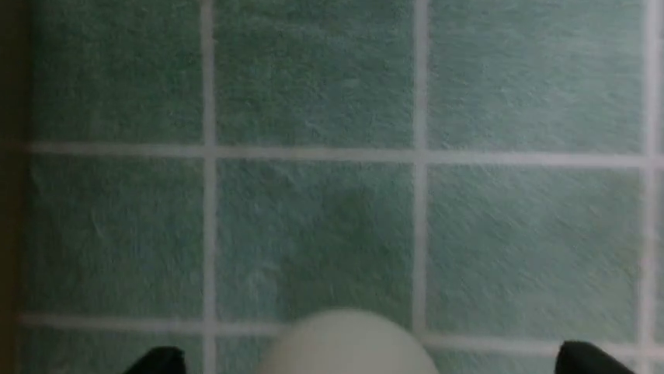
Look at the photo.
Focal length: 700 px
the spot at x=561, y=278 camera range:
0.16 m
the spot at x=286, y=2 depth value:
0.16 m
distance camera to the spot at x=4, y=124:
0.16 m
